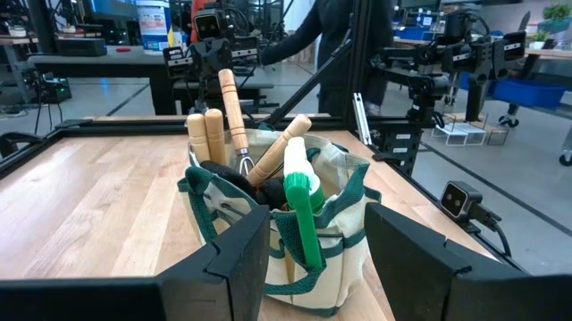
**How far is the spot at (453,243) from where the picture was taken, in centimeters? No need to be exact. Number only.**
7

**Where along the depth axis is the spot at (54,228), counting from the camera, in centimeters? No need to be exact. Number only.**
39

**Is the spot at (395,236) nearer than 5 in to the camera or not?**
yes

